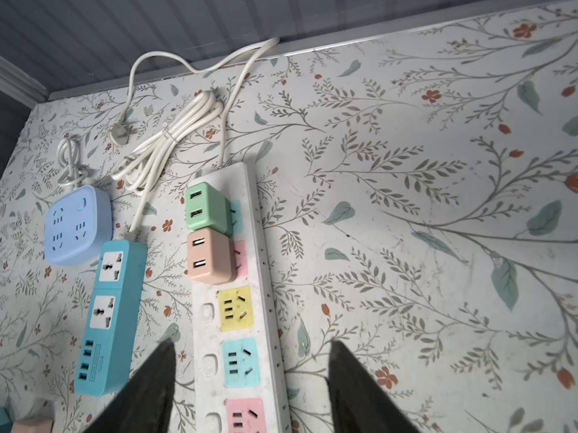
Input: Is the surface at [190, 336] located more distant from the camera compared to the surface at [43, 137]?
Output: no
Input: Guess how far the surface at [381, 16] is from the lens. (in mm)
Output: 337 millimetres
Input: For the log: distance between the surface at [381, 16] and the surface at [489, 30]? (in mm)
Output: 117 millimetres
Input: Would you say the surface at [489, 30] sits under 200 millimetres away from the camera?
Output: no
